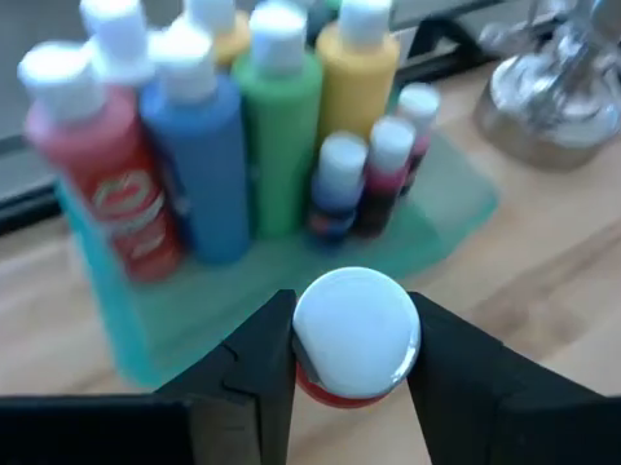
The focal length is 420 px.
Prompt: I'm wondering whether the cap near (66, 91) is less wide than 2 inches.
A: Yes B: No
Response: A

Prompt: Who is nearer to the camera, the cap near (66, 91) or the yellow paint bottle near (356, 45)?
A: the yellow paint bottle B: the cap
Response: B

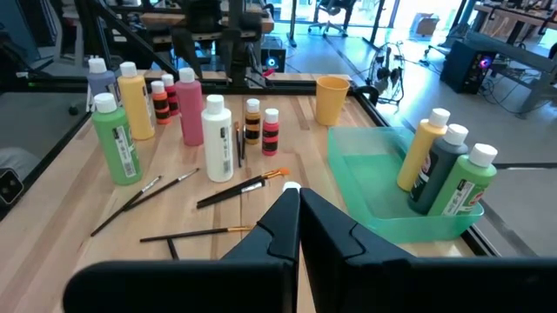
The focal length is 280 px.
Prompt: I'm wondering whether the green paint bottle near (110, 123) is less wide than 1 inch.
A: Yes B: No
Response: B

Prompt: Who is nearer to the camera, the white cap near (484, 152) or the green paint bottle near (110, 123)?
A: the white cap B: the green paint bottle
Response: A

